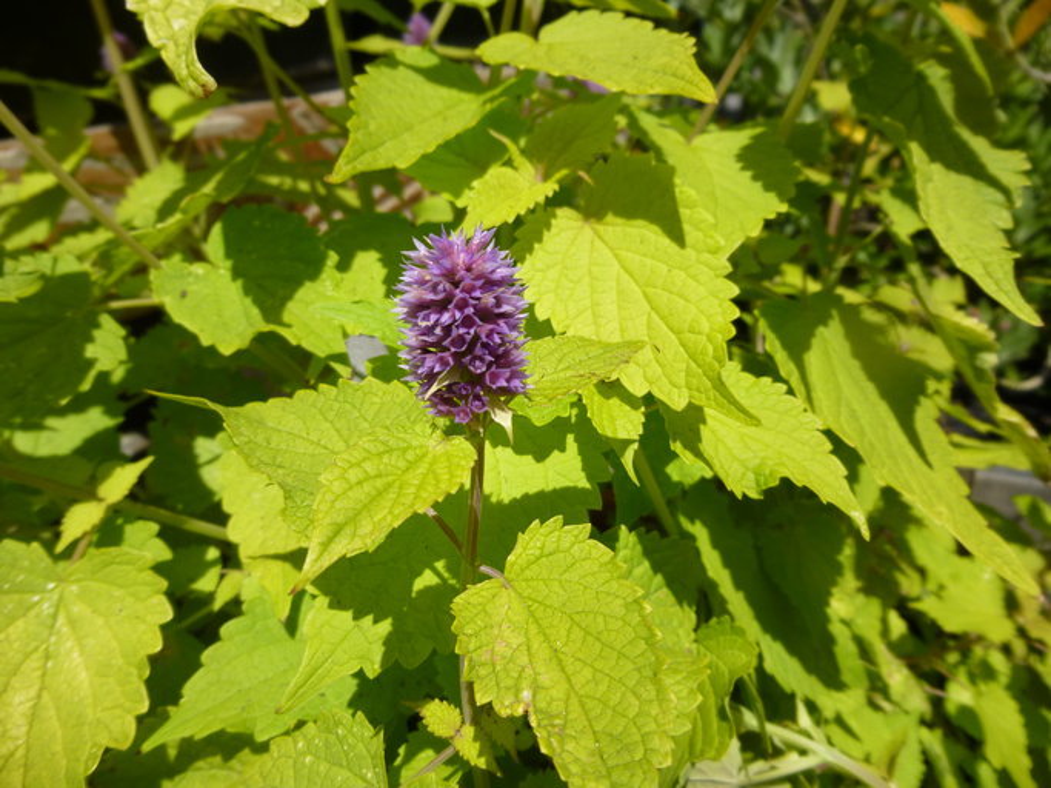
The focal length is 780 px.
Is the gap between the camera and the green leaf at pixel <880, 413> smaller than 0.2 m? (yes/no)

Yes.

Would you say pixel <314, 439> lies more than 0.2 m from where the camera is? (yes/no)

No.

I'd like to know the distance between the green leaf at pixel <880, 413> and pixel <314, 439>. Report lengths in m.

That's roughly 0.108 m.

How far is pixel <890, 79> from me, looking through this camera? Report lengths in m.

I'd estimate 0.163 m.

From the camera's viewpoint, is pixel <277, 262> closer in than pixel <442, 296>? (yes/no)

No.

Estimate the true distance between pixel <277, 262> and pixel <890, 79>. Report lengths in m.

Estimated: 0.133 m.

